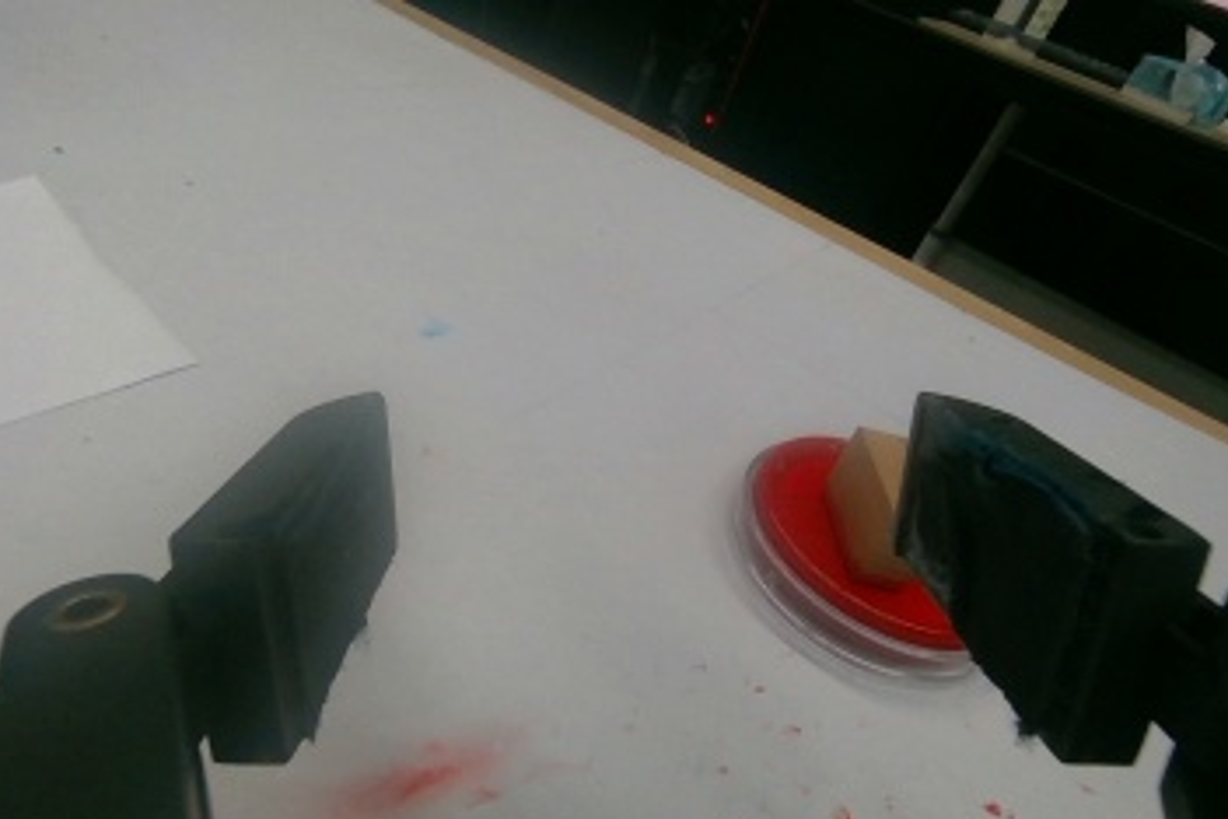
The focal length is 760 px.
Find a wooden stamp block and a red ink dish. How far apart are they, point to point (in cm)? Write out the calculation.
Wooden stamp block: pixel (865, 502), depth ≈ 19.0 cm
Red ink dish: pixel (799, 533), depth ≈ 19.7 cm
Difference across the image ≈ 1.7 cm
Depth difference = 19.7 − 19.0 = 0.7 cm
Total distance = √(difference across the image² + depth difference²) = √(1.7² + 0.7²) = 1.8 cm
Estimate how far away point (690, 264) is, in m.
0.353
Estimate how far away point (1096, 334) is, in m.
1.438
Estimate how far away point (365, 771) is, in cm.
13.6
